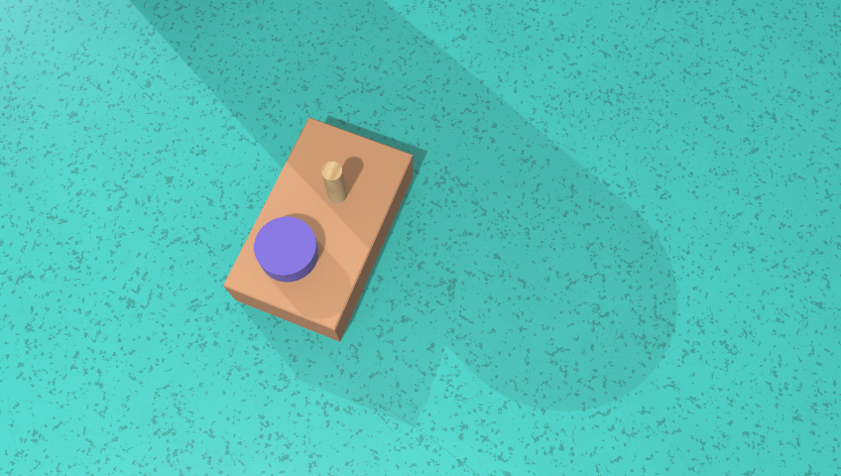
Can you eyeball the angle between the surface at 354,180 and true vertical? 90 deg
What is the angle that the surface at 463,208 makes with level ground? 0 deg
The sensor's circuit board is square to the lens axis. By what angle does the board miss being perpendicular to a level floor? 70 deg
